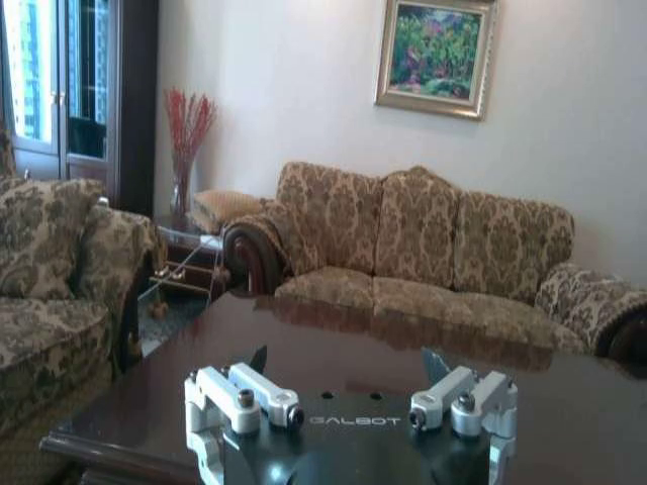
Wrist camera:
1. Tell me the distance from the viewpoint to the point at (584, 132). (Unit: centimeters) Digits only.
241
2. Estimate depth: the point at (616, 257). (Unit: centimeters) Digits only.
245
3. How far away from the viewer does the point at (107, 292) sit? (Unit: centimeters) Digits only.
123
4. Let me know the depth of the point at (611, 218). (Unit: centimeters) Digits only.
243
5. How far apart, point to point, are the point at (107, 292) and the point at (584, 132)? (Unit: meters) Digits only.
3.06
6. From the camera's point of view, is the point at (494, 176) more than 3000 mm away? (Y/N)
N.
